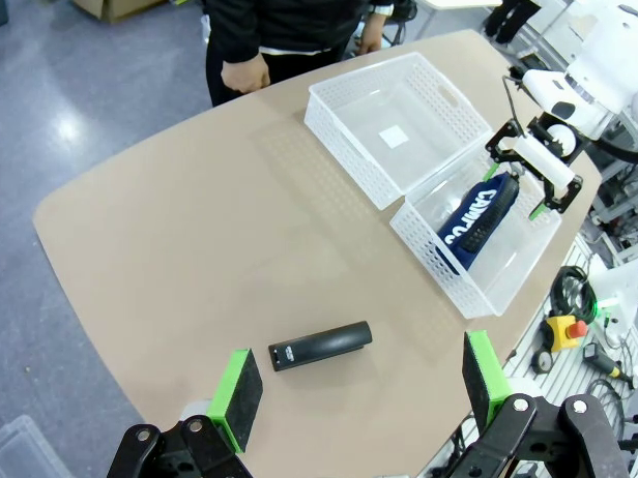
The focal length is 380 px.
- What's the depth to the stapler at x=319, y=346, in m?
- Looks like 0.414 m.
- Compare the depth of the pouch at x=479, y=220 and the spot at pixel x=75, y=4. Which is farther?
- The farther one is the spot at pixel x=75, y=4.
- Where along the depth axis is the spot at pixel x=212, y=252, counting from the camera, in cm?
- That's 46.4 cm.
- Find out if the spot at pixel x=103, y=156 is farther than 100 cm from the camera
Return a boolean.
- true
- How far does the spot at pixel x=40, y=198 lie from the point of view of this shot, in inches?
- The spot at pixel x=40, y=198 sits about 48.8 in away.
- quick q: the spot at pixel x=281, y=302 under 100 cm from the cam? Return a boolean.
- true
